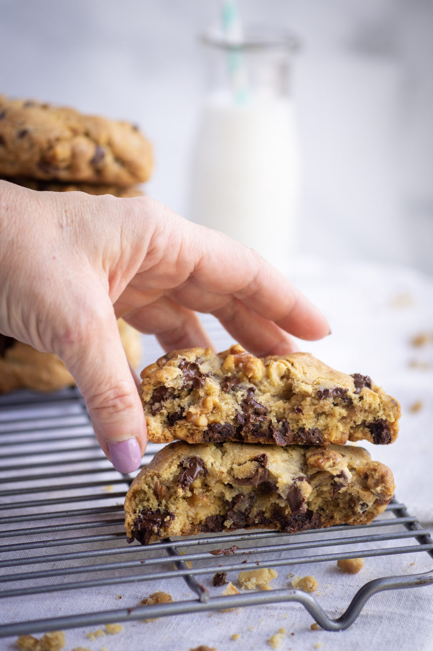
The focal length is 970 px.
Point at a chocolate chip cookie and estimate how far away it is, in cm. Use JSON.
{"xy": [254, 490], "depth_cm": 36.2}
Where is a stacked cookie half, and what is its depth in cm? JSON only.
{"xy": [258, 446], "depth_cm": 36.9}
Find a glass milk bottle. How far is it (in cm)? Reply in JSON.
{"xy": [248, 146], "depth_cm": 61.8}
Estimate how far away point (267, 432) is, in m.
0.36
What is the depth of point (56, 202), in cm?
33.7
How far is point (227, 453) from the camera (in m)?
0.36
